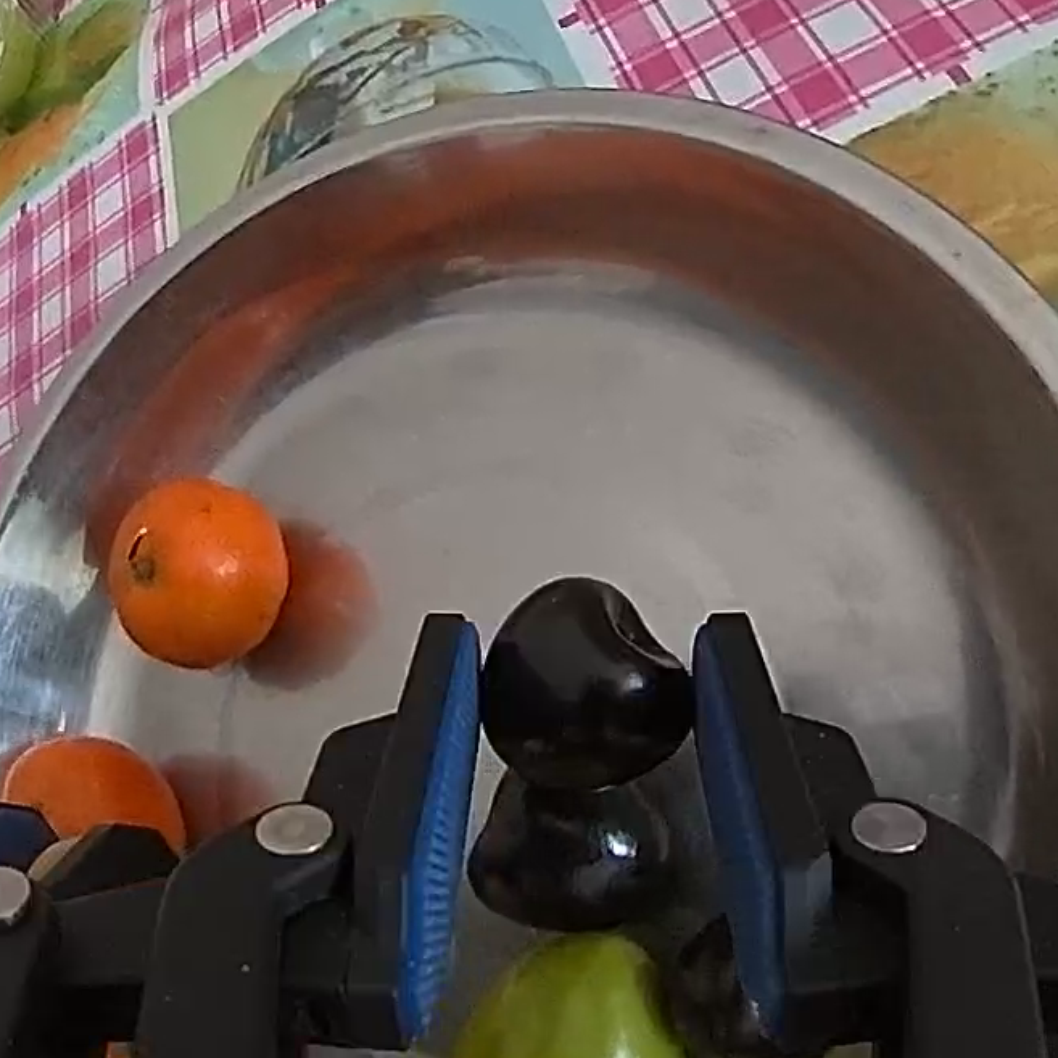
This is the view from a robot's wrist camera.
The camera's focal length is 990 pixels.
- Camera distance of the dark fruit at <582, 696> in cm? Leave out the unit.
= 11.6
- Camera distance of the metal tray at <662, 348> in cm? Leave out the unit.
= 17.7
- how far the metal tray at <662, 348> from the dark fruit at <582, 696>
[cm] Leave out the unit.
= 7.7
